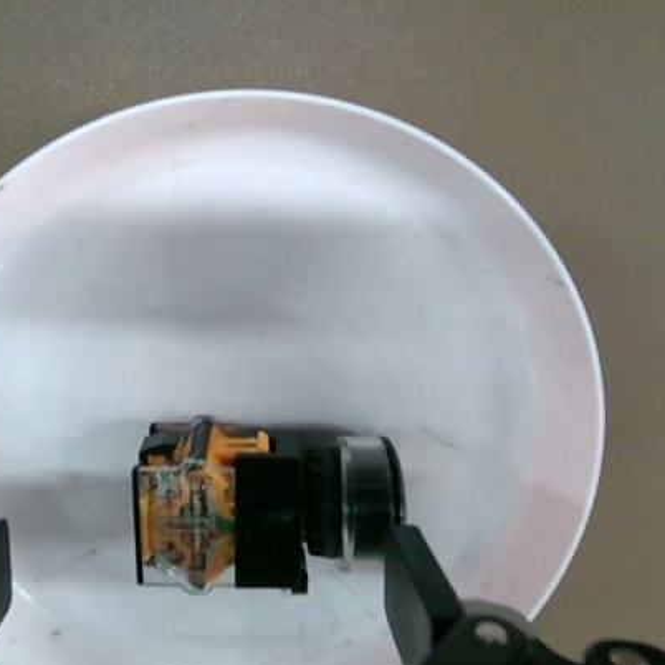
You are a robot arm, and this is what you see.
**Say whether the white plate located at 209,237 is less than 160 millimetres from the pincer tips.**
Yes.

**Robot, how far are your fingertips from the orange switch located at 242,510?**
The fingertips are 17 millimetres from the orange switch located at 242,510.

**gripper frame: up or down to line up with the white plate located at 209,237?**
For pointing at the white plate located at 209,237, the required vertical shift in the gripper frame is up.

